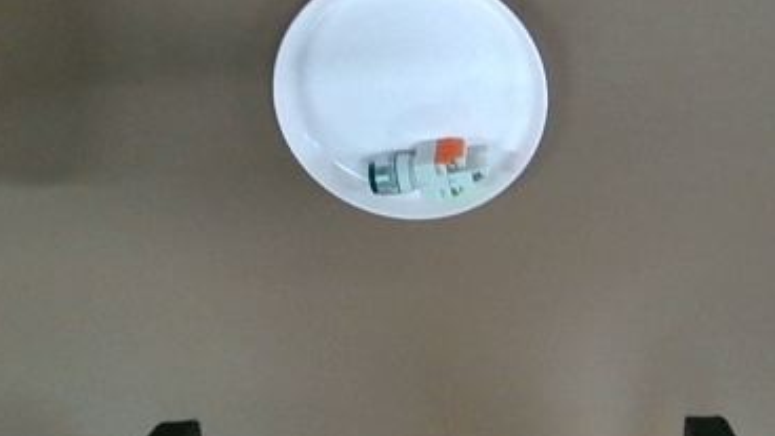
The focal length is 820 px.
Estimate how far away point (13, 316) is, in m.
0.653
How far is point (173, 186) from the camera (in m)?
0.598
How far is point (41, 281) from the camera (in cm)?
63.7
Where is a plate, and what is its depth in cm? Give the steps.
Pixel: (401, 55)
Edges: (274, 91), (546, 91)
Apparent size = 546 - 274 = 272 px
Actual size ≈ 18.2 cm
Depth = focal length · actual size / apparent size = 820 · 18.2 / 272 = 54.9 cm
